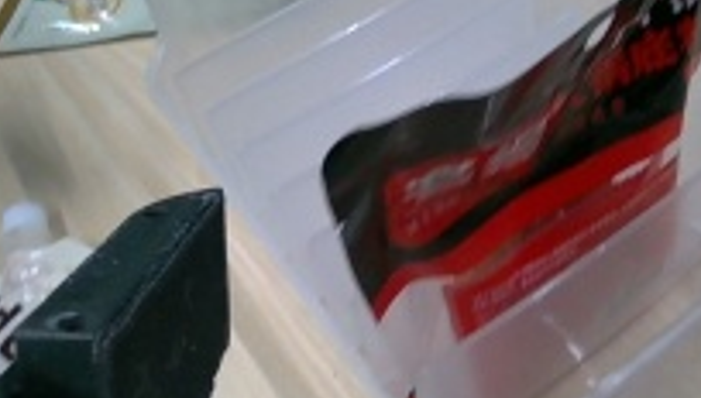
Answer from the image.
does the point at 252,351 exceed 440 millimeters in distance from the camera
Answer in JSON.
Answer:
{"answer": false}
For the log: distance between the point at 225,49 and the point at 280,176? Measure in millimetres. Answer in JSON.
Answer:
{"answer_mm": 50}
Let me check the distance from the point at 572,296 to the point at 328,351. Measure in millimetres. Answer in JSON.
Answer:
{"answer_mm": 95}
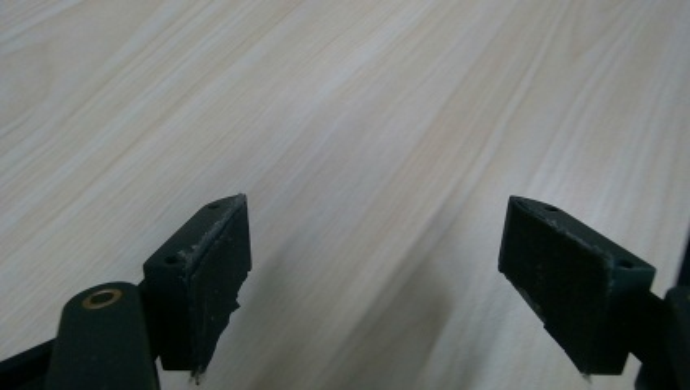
does the point at 28,268 exceed 50 millimeters in distance from the camera
Answer in JSON.
Answer:
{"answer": true}
For the log: distance between the point at 477,197 and the point at 529,129? Measure in millimetres. Answer in JSON.
Answer:
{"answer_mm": 42}
Let me check the distance from the point at 586,270 to the point at 547,88. Measure in millimetres. Answer in JSON.
Answer:
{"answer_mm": 120}
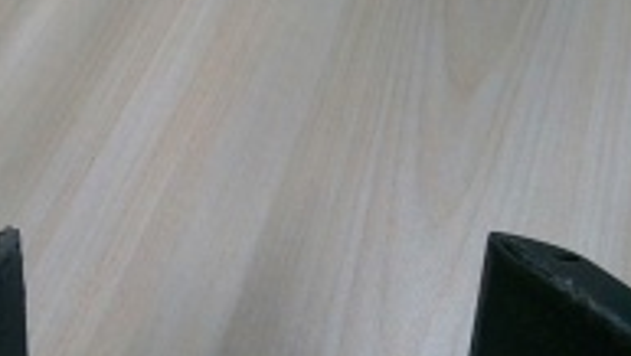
does the point at 407,8 exceed 100 millimeters in distance from the camera
Answer in JSON.
Answer:
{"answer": true}
For the log: distance between the point at 498,246 and the point at 446,187? Measure in millimetres. Answer in JSON.
Answer:
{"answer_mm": 90}
Let me check the distance from the point at 609,129 to the point at 367,155. Measure in millimetres. Answer in JSON.
Answer:
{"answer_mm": 72}
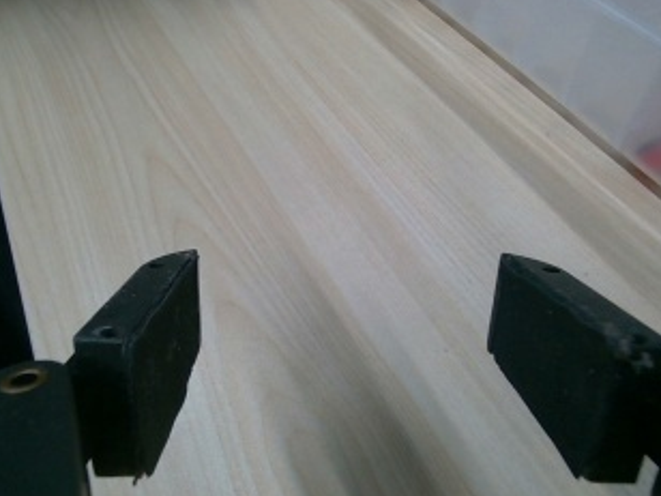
does the point at 166,396 exceed 50 millimeters in distance from the camera
Answer in JSON.
Answer:
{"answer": true}
For the log: distance between the point at 415,76 and the point at 138,187? Measure in millimetres. Answer in JSON.
Answer:
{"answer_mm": 130}
Let me check the distance from the point at 166,396 to the point at 189,82. Measure in millimetres. Answer in JSON.
Answer:
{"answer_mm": 187}
